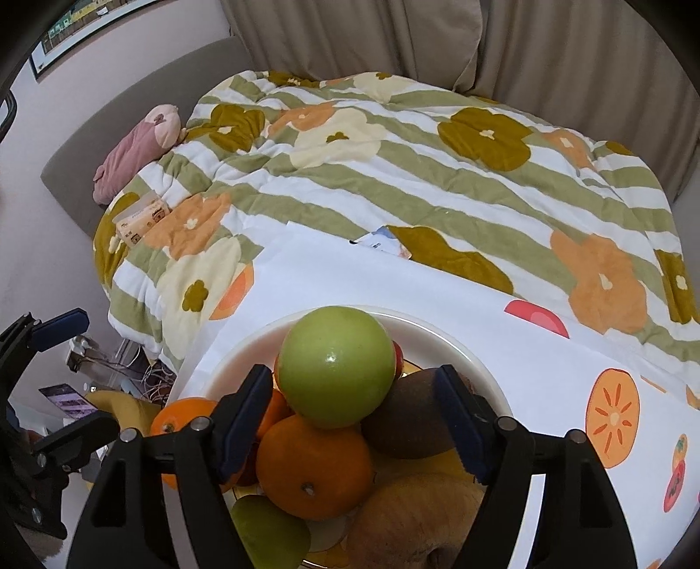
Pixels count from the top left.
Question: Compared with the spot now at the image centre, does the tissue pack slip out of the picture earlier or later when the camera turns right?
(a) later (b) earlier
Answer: b

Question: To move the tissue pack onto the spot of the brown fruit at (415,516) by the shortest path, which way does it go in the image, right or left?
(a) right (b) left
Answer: a

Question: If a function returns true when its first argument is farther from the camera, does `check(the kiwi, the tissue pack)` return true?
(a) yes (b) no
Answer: b

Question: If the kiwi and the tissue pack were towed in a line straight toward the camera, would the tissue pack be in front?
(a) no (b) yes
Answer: a

